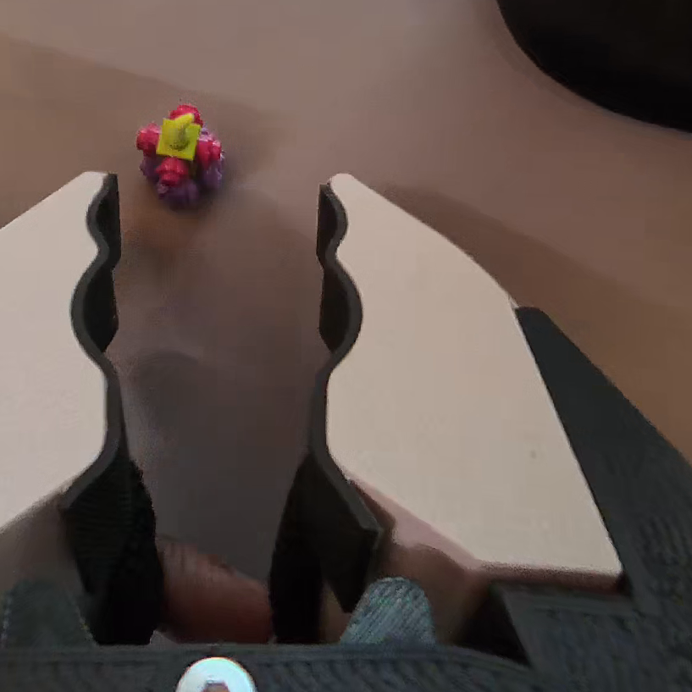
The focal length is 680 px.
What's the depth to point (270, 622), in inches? 5.8 inches
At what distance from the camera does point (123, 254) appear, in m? 0.149 metres
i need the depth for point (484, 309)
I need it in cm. 9.7 centimetres
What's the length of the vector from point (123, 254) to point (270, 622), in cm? 8.3 centimetres
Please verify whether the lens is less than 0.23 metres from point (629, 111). yep
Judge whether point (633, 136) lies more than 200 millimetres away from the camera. nope
